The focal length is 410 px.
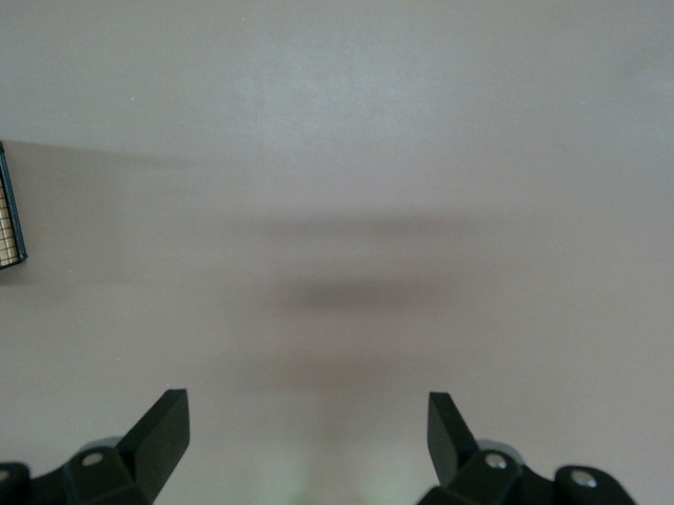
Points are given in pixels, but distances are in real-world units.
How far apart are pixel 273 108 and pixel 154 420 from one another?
430 millimetres

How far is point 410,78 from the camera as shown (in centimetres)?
48.1

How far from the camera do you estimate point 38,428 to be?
0.60 metres

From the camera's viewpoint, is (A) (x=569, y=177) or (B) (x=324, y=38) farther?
(A) (x=569, y=177)

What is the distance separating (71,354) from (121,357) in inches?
2.86

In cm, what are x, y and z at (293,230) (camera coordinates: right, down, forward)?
(-6.0, -3.0, 52.6)

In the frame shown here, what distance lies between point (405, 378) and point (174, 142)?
438 millimetres

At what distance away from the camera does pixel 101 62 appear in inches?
18.95

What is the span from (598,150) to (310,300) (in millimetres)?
408

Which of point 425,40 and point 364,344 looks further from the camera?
point 364,344

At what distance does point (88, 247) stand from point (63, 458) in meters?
0.34

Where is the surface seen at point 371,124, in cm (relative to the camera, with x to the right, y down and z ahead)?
(3.8, -15.7, 49.4)

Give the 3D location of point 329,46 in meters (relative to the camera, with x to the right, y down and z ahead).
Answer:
(-0.012, -0.243, 0.474)

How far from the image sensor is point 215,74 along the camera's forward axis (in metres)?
0.48

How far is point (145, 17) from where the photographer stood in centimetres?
46.9

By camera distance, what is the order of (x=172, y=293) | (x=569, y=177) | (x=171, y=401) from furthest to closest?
(x=172, y=293) → (x=569, y=177) → (x=171, y=401)

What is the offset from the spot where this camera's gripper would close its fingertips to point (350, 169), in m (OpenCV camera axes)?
(0.024, -0.164, 0.343)

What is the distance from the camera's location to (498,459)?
4.09 inches

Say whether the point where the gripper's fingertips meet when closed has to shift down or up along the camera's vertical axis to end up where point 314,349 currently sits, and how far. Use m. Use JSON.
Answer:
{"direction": "down", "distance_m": 0.073}

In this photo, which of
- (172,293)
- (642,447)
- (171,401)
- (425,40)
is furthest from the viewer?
(642,447)

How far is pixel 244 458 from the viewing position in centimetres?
60.9

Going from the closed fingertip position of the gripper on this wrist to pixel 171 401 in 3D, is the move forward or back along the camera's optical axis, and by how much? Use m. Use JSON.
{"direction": "back", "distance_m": 0.024}

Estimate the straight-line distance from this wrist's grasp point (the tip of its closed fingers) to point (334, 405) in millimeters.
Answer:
450

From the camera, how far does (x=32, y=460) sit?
61.4 cm

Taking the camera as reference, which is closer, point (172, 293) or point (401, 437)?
point (172, 293)

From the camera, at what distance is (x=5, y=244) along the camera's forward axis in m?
0.52

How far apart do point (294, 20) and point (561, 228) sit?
0.42 m
